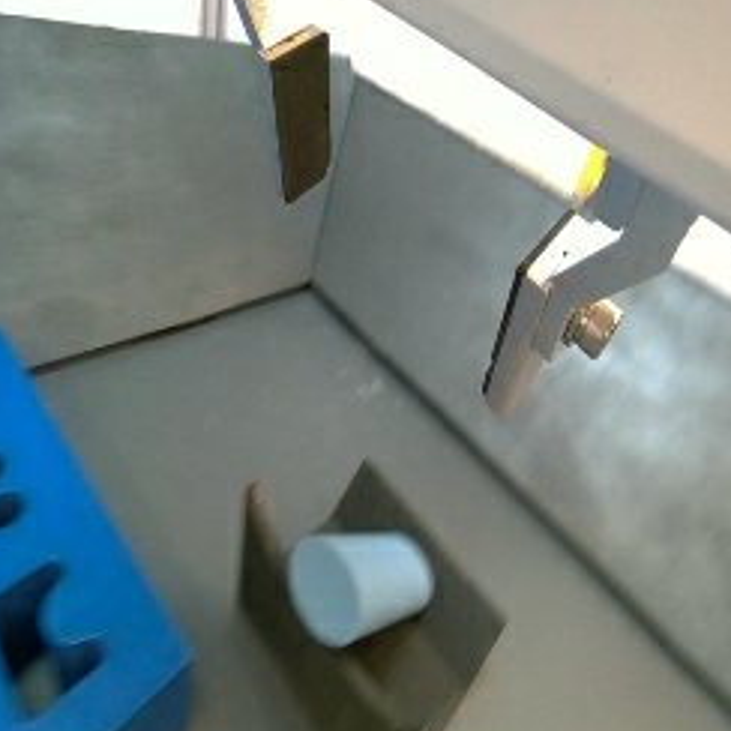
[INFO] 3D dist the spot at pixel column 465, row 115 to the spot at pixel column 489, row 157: 10.7 cm
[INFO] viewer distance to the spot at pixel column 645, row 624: 34.2 cm
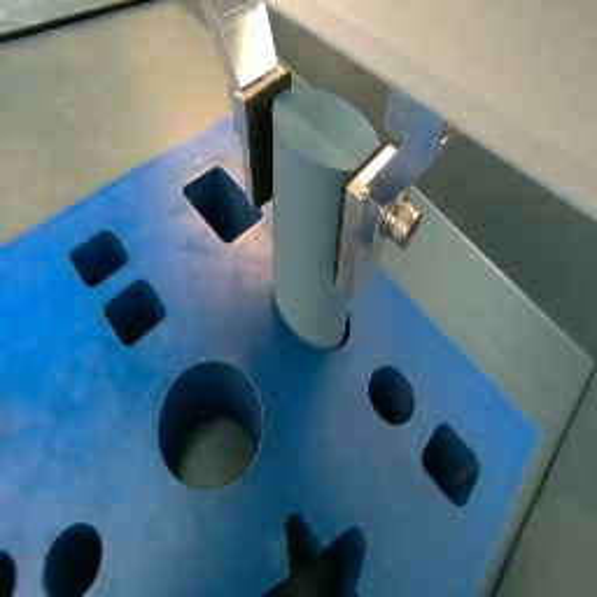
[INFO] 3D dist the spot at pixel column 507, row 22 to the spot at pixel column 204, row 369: 14.4 cm
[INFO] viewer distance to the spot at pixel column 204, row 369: 16.7 cm
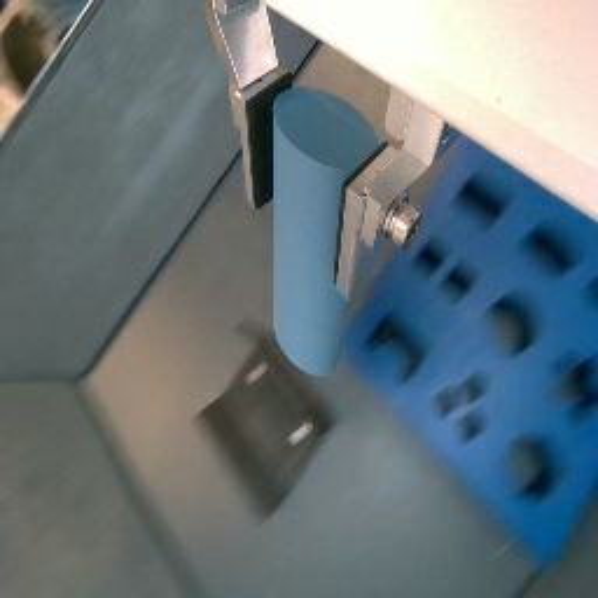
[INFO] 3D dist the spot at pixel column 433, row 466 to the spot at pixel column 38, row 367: 51.4 cm
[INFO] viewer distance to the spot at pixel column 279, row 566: 40.6 cm
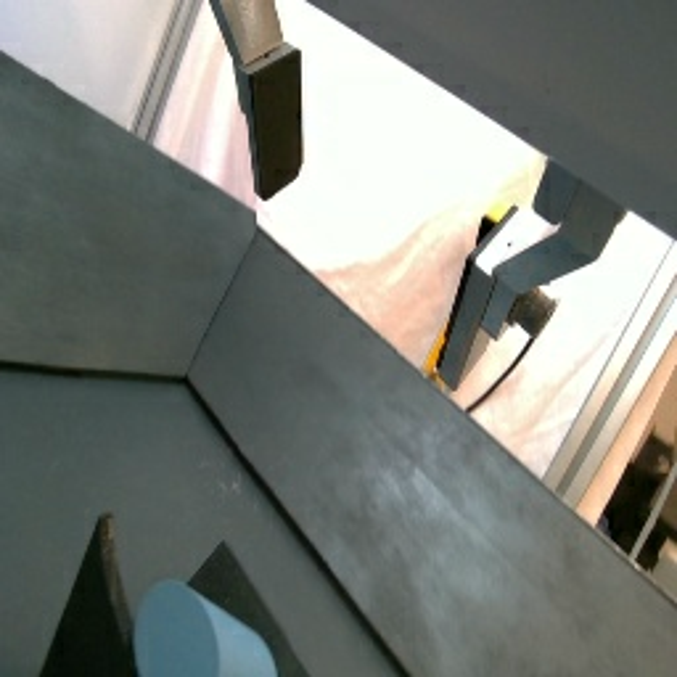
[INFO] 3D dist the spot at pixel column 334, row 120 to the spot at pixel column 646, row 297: 48.1 cm
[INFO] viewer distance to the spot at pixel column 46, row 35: 78.1 cm
